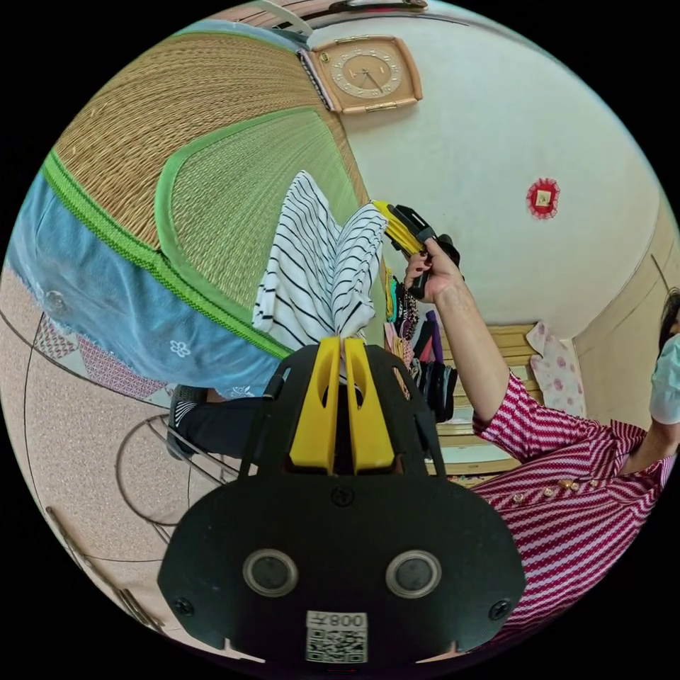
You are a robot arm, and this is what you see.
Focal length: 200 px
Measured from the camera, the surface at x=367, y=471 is 61 mm away.
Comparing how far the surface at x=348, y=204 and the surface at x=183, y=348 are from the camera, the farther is the surface at x=348, y=204.
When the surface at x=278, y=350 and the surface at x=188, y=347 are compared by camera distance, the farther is the surface at x=278, y=350.
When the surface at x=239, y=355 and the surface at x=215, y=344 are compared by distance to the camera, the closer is the surface at x=215, y=344.
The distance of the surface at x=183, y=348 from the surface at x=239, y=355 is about 56 mm.
